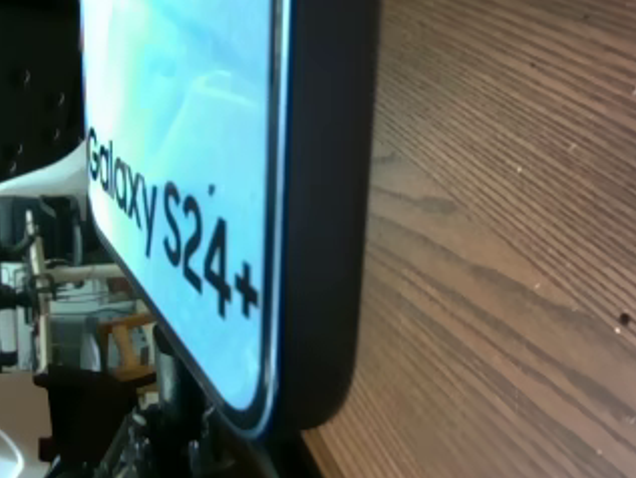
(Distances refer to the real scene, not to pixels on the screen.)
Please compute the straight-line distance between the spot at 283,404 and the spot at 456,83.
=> Estimated: 24.7cm.
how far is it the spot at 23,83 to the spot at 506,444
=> I get 22.1cm.
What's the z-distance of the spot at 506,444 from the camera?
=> I'd say 26.8cm.
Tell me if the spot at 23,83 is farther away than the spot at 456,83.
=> nope
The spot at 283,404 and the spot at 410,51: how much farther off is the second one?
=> Close to 25.3cm.
